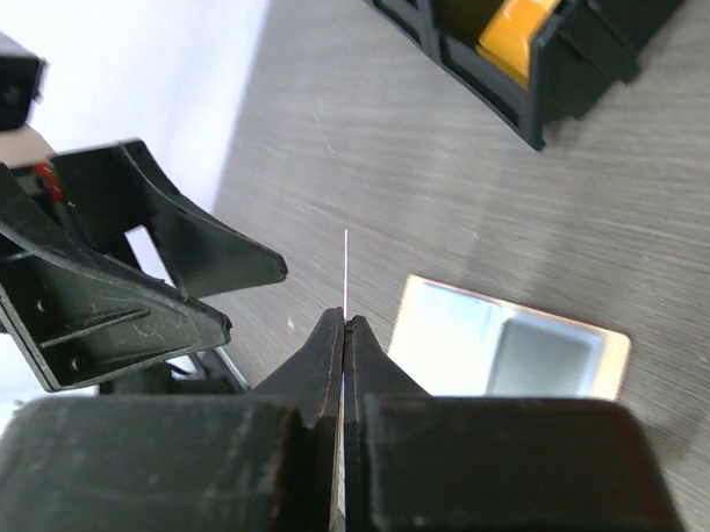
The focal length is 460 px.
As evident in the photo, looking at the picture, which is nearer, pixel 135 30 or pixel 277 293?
pixel 277 293

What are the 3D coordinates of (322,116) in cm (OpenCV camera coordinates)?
(-3.5, -16.1, 49.0)

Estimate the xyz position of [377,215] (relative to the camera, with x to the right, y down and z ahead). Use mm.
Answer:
(19, -43, 393)

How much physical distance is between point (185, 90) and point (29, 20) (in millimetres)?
200

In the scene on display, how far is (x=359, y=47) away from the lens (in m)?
0.453

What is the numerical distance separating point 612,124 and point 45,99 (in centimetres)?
68.3

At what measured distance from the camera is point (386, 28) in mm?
423

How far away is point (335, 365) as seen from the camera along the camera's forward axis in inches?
3.86

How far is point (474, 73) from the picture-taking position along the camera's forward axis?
0.918 feet

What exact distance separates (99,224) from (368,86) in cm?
28.5

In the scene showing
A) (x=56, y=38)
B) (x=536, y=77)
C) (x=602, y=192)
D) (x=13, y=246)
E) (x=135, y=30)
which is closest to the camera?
(x=13, y=246)

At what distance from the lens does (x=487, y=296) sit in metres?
0.293

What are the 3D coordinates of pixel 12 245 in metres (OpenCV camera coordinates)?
(-0.141, -0.008, 0.185)

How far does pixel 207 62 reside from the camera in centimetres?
69.9

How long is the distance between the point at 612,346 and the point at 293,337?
31.1cm

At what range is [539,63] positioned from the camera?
212 millimetres

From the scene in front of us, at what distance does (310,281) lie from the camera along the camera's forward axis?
0.459 m

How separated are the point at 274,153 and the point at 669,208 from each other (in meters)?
0.443

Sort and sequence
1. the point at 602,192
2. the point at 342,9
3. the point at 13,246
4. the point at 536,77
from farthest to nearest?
the point at 342,9 > the point at 602,192 > the point at 536,77 > the point at 13,246

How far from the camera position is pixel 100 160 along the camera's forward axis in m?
0.245

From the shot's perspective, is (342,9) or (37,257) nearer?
(37,257)

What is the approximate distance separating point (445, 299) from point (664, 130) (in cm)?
15.8

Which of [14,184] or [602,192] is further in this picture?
[602,192]
